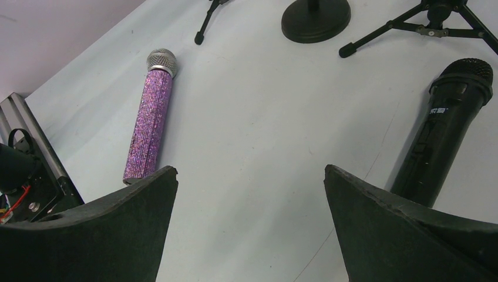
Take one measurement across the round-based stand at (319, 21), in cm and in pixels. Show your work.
Actual size ≈ 10.5 cm
Edge pixels: (282, 21), (349, 21)
Apparent size = 349 - 282 = 67 px
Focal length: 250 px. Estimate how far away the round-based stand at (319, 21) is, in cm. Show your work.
Depth = focal length × actual size / apparent size = 250 × 10.5 / 67 = 39.2 cm
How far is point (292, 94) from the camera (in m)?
0.350
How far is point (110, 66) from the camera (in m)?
0.530
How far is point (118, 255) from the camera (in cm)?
8.5
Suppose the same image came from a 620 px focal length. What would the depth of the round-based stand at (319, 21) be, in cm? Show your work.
Depth = focal length × actual size / apparent size = 620 × 10.5 / 67 = 97.2 cm
